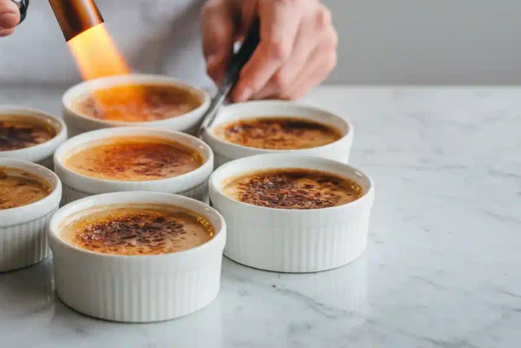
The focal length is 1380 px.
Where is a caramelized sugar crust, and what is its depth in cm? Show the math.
Position in the image: (137, 230)
Opposite edges: (61, 230), (213, 228)
Apparent size = √((213 - 61)² + (230 - 228)²) = 152 px
Physical size ≈ 7.9 cm
Distance from the camera = focal length × physical size / apparent size = 1380 × 7.9 / 152 = 71.7 cm
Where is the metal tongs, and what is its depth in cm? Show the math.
Position in the image: (231, 75)
Opposite edges: (199, 135), (258, 18)
Apparent size = √((258 - 199)² + (135 - 18)²) = 131 px
Physical size ≈ 8.8 cm
Distance from the camera = focal length × physical size / apparent size = 1380 × 8.8 / 131 = 92.7 cm
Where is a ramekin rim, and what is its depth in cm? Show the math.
Position in the image: (133, 193)
Opposite edges: (50, 223), (225, 226)
Apparent size = √((225 - 50)² + (226 - 223)²) = 175 px
Physical size ≈ 8.9 cm
Distance from the camera = focal length × physical size / apparent size = 1380 × 8.9 / 175 = 70.2 cm
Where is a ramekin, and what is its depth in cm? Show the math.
Position in the image: (133, 272)
Opposite edges: (55, 269), (220, 267)
Apparent size = √((220 - 55)² + (269 - 267)²) = 165 px
Physical size ≈ 8.1 cm
Distance from the camera = focal length × physical size / apparent size = 1380 × 8.1 / 165 = 67.7 cm
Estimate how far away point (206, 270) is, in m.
0.686
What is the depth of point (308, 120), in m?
0.916
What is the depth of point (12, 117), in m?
0.909
